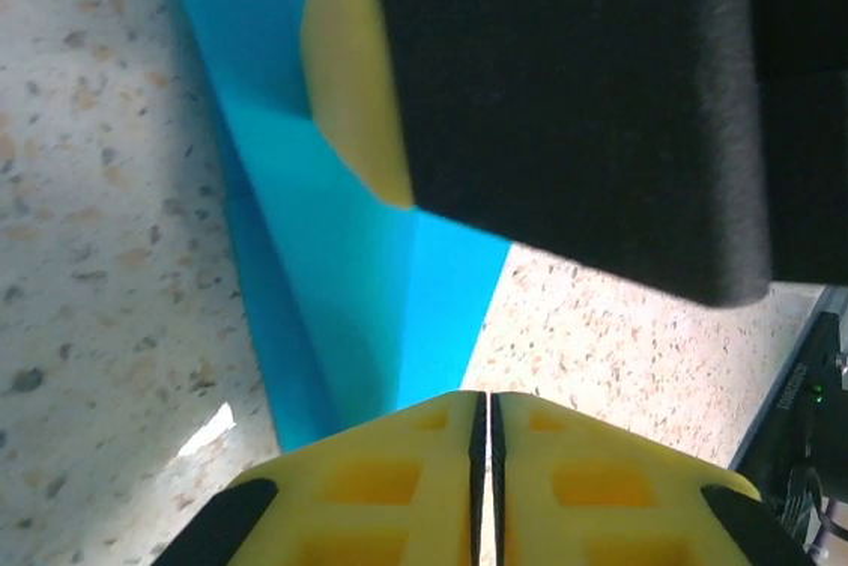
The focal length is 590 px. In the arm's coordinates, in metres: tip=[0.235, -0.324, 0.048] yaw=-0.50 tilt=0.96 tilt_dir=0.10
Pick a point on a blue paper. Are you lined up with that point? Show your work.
Blue paper: pixel (406, 333)
Spot straight below the gripper: (365, 380)
Gap right in the image ≈ 0.010 m
Gap up in the image ≈ 0.008 m
Image right, in the arm's axes = (cos(yaw), sin(yaw)) = (cos(-0.50), sin(-0.50)) = (0.878, -0.479)
Image up, in the arm's axes = (-sin(yaw), cos(yaw)) = (0.479, 0.878)
Move = gap right × image right + gap up × image up = 0.010 × (0.878, -0.479) + 0.008 × (0.479, 0.878) = (0.013, 0.002) m
New position = tip + move = (0.235, -0.324) + (0.013, 0.002) = (0.248, -0.322) m
Distance to move = √(0.013² + 0.002²) = 0.013 m
Lined up (within 0.02 m)? 0.013 < 0.02, so yes
